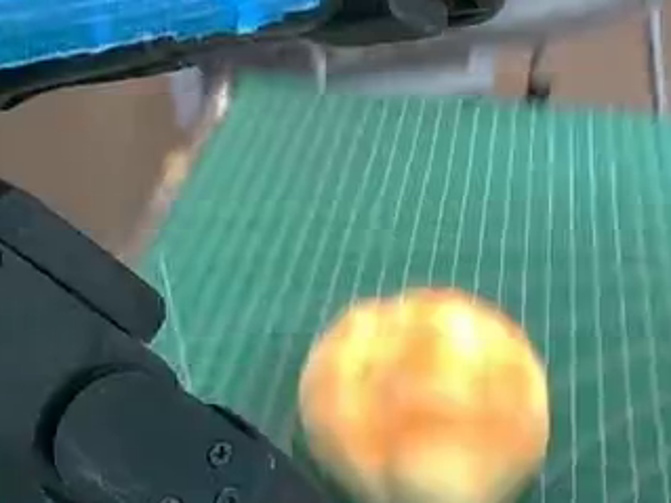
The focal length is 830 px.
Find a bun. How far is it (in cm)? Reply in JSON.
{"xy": [425, 411], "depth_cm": 23.4}
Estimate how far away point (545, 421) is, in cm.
24.4
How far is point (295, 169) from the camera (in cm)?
39.9
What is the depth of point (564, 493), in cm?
26.1
